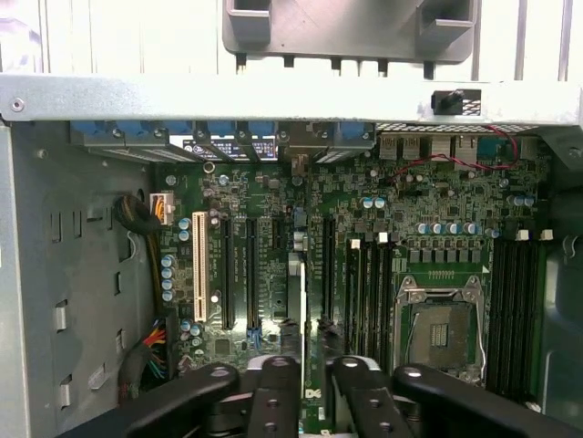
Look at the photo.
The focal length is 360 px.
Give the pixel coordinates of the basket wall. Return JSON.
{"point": null}
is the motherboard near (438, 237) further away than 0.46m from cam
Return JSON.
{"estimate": false}
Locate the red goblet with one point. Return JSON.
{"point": null}
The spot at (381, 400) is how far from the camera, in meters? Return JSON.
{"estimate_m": 0.084}
